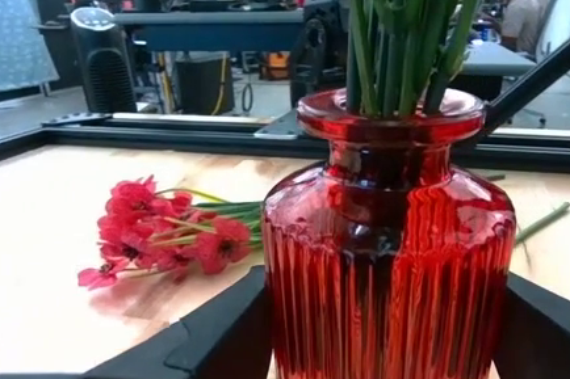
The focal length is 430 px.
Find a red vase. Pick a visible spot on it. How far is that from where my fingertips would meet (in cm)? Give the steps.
Where the fingertips would meet: at (380, 285), depth ~ 11.0 cm
Red vase: at (388, 226), depth ~ 7.7 cm
Ahead = object depth - fingertip depth = 7.7 - 11.0 = -3.3 cm
Right of the fingertips ~ -0.2 cm
Down from the fingertips ~ -1.6 cm
Straight-line distance = sqrt(ahead**2 + right**2 + down**2) = sqrt((-3.3)**2 + (-0.2)**2 + (-1.6)**2) = 3.7 cm
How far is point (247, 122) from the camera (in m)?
0.549
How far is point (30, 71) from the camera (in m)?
4.797
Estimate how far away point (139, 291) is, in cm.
24.7
